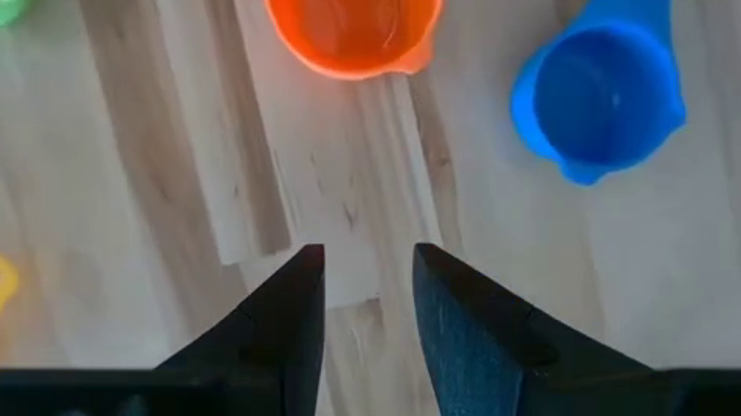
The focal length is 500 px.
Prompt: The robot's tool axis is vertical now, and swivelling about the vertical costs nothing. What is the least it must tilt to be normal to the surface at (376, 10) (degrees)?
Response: 1

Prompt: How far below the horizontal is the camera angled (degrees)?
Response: 81

